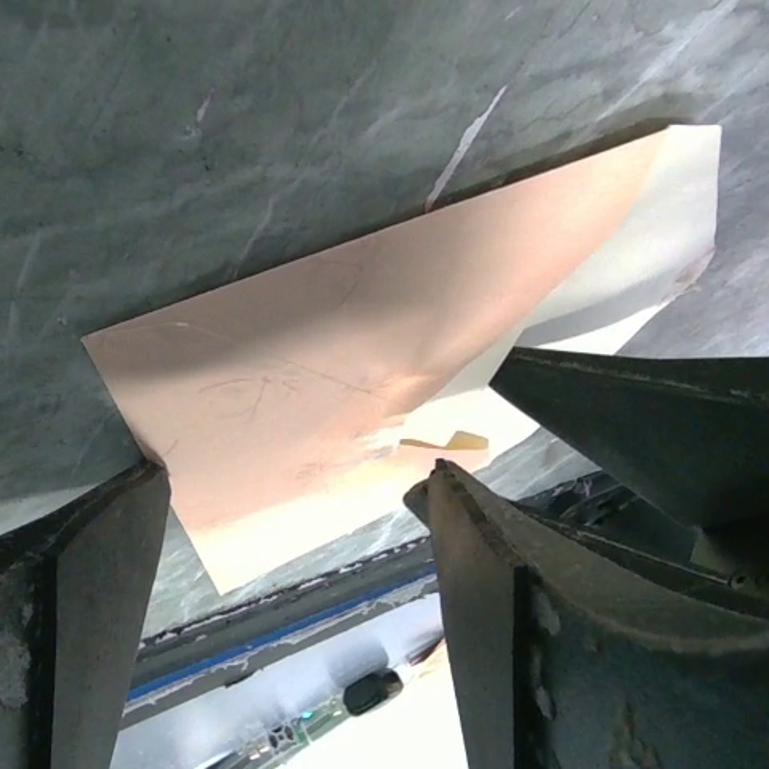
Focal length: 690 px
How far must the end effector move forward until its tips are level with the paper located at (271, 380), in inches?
0.4 inches.

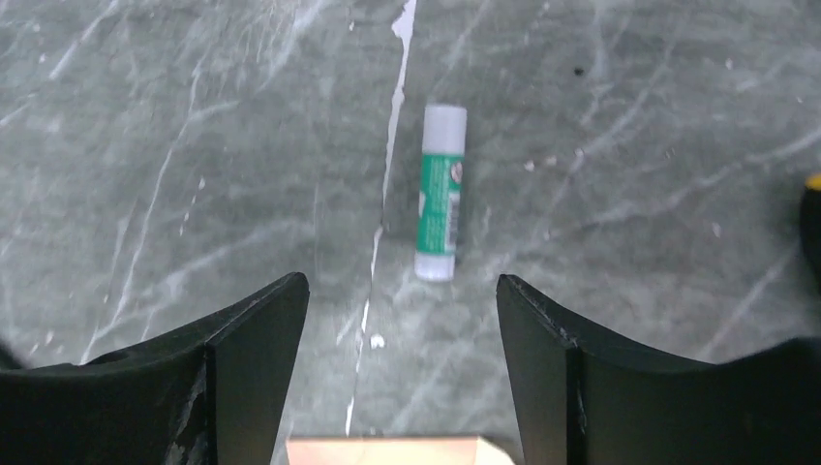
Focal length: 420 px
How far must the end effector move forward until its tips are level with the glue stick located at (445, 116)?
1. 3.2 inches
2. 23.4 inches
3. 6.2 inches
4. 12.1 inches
1

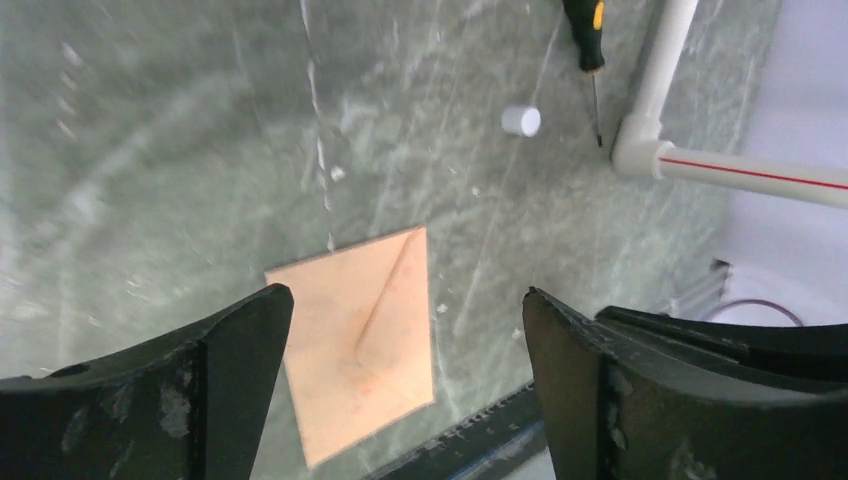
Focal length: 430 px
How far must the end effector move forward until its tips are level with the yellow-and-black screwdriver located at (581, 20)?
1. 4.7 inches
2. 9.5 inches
2

